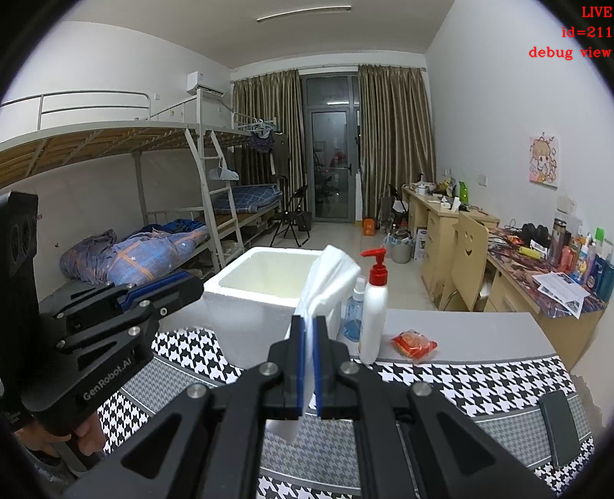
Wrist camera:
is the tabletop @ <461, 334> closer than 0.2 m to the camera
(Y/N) N
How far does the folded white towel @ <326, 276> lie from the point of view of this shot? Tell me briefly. 0.14 m from the camera.
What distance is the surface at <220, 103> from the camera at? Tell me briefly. It's about 3.13 m away.
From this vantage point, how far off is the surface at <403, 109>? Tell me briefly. Roughly 2.85 m from the viewpoint.
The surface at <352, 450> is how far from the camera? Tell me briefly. It's roughly 0.23 m from the lens.
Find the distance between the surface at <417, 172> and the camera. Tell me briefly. 3.20 m from the camera.
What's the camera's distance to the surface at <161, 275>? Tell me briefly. About 1.24 m from the camera.
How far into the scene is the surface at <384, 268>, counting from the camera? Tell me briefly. Roughly 0.33 m from the viewpoint.
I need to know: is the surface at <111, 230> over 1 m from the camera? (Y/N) Y
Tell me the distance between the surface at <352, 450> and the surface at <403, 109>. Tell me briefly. roughly 3.96 m
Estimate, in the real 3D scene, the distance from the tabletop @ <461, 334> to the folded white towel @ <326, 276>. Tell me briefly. Roughly 0.43 m.
